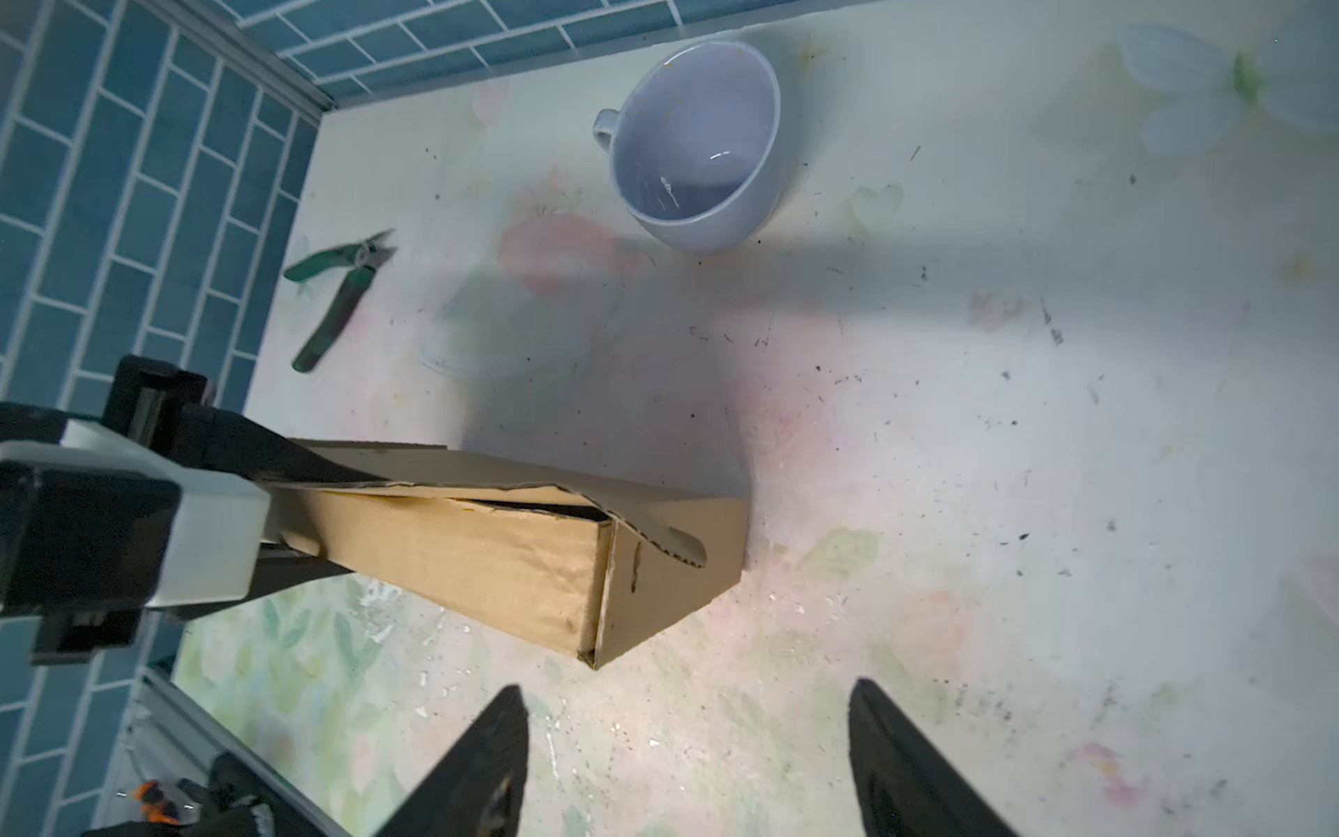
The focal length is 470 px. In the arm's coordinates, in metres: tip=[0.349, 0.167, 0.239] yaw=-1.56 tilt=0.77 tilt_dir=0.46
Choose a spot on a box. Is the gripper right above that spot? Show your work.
Box: pixel (574, 559)
Going straight down, the gripper lands at: (816, 594)
Gap right in the image ≈ -0.056 m
Gap up in the image ≈ 0.025 m
Image right, in the arm's axes = (cos(yaw), sin(yaw)) = (cos(-1.56), sin(-1.56)) = (0.011, -1.000)
Image up, in the arm's axes = (-sin(yaw), cos(yaw)) = (1.000, 0.011)
Move = gap right × image right + gap up × image up = -0.056 × (0.011, -1.000) + 0.025 × (1.000, 0.011) = (0.024, 0.056) m
Target = tip + move = (0.349, 0.167) + (0.024, 0.056) = (0.373, 0.223) m
Distance to move = √(0.024² + 0.056²) = 0.061 m
Lined up (within 0.02 m)? 0.061 ≥ 0.02, so no
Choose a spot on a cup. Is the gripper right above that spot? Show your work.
Cup: pixel (690, 137)
Going straight down, the gripper lands at: (816, 594)
Gap right in the image ≈ -0.070 m
Gap up in the image ≈ 0.308 m
Image right, in the arm's axes = (cos(yaw), sin(yaw)) = (cos(-1.56), sin(-1.56)) = (0.011, -1.000)
Image up, in the arm's axes = (-sin(yaw), cos(yaw)) = (1.000, 0.011)
Move = gap right × image right + gap up × image up = -0.070 × (0.011, -1.000) + 0.308 × (1.000, 0.011) = (0.307, 0.073) m
Target = tip + move = (0.349, 0.167) + (0.307, 0.073) = (0.656, 0.240) m
Distance to move = √(0.307² + 0.073²) = 0.316 m
Lined up (within 0.02 m)? 0.316 ≥ 0.02, so no
